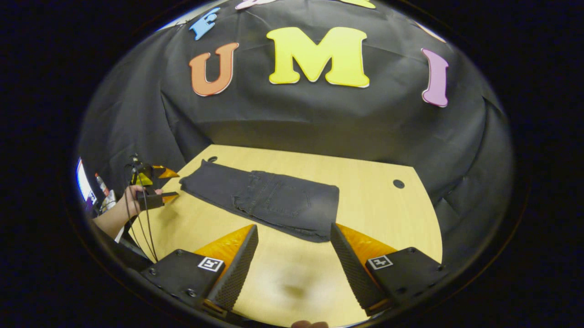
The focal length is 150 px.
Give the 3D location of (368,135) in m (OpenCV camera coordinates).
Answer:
(0.296, -0.141, 0.507)

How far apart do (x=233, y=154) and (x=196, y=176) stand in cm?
21.8

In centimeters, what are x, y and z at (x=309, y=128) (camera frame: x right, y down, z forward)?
(6.5, -17.1, 54.3)

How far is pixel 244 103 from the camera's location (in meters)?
0.514

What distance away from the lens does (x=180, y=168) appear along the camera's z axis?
768mm

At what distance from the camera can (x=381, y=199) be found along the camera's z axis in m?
0.429

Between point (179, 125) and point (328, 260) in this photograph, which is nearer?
point (328, 260)

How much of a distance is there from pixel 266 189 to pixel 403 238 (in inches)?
18.63

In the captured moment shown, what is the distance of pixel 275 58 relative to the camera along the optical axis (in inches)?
14.64

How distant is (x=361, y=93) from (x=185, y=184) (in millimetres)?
771

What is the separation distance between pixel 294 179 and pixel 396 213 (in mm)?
380

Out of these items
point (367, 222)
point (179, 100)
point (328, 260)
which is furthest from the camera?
point (179, 100)

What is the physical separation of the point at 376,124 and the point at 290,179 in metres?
0.393

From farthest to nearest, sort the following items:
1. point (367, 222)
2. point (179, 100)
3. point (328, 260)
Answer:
1. point (179, 100)
2. point (367, 222)
3. point (328, 260)

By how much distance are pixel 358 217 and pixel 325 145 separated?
1.157 feet

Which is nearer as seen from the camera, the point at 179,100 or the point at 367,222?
the point at 367,222

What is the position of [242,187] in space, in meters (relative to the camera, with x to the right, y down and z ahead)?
(-0.170, 0.077, 0.476)

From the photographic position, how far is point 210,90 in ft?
1.626

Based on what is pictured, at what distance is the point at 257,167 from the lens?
1.910 ft

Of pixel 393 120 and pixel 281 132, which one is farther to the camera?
pixel 281 132

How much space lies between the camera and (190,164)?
60.9 cm

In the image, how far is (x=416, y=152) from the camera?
49.0 cm

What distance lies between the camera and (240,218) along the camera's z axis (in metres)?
0.390
